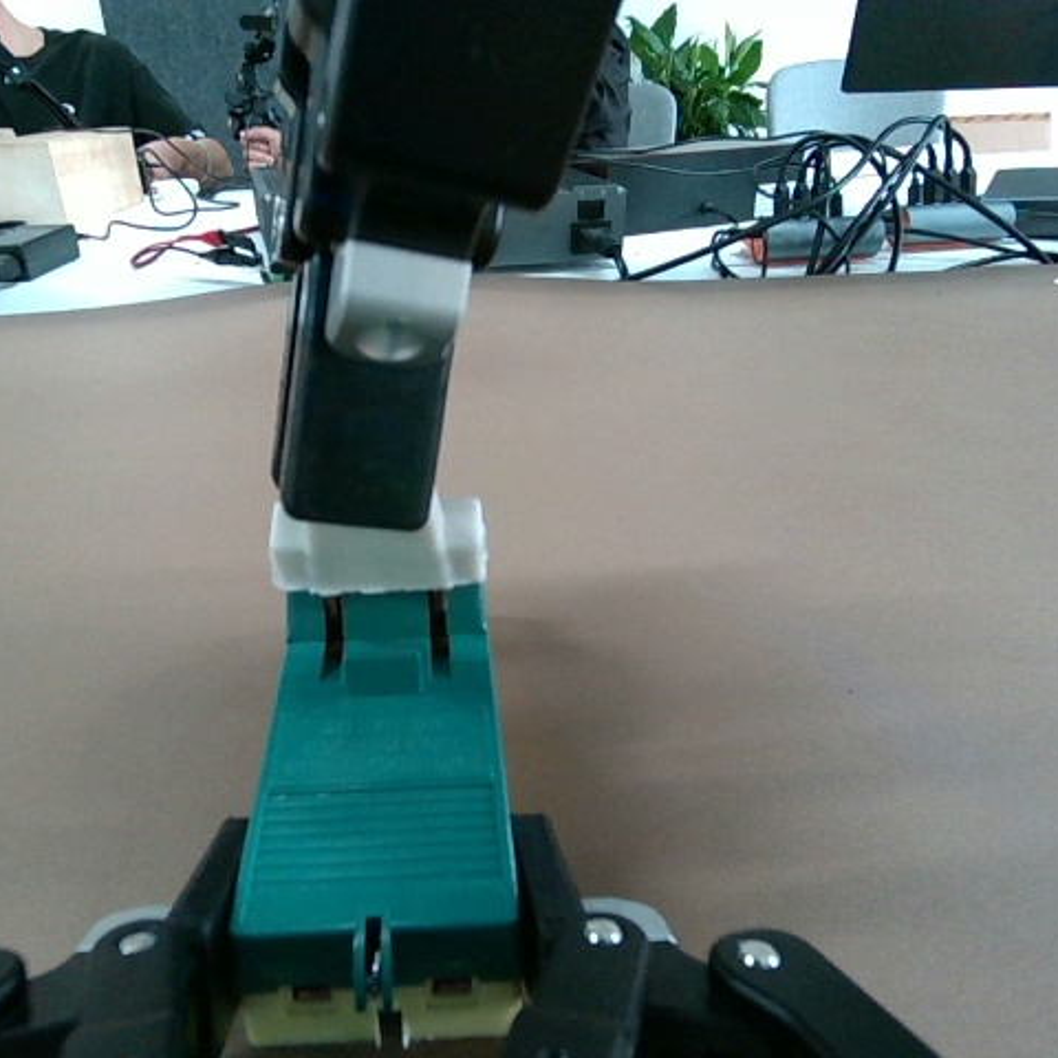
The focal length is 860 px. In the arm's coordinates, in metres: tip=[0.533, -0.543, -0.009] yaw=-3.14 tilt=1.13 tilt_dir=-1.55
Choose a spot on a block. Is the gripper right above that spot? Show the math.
Block: pixel (382, 750)
Spot straight below the gripper: (389, 861)
Offset right in the image ≈ 0.001 m
Offset up in the image ≈ -0.003 m
Image right, in the arm's axes = (cos(yaw), sin(yaw)) = (cos(-3.14), sin(-3.14)) = (-1.000, -0.002)
Image up, in the arm's axes = (-sin(yaw), cos(yaw)) = (0.002, -1.000)
Move = offset right × image right + offset up × image up = 0.001 × (-1.000, -0.002) + (-0.003) × (0.002, -1.000) = (-0.001, 0.003) m
New position = tip + move = (0.533, -0.543) + (-0.001, 0.003) = (0.532, -0.540) m
Length of the move = √((-0.001)² + 0.003²) = 0.003 m
Lined up (within 0.02 m)? 0.003 < 0.02, so yes
